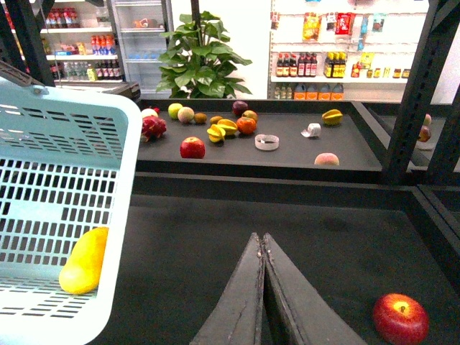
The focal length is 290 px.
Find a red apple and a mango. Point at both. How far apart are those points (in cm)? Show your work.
Red apple: pixel (401, 321), depth ≈ 44.6 cm
Mango: pixel (80, 273), depth ≈ 38.0 cm
Gap across the image ≈ 48.0 cm
Depth gap = 44.6 - 38.0 = 6.6 cm
Total distance = √(gap across the image² + depth gap²) = √(48.0² + 6.6²) = 48.5 cm
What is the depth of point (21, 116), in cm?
37.8
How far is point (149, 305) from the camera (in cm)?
55.1
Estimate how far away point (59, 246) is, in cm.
49.0
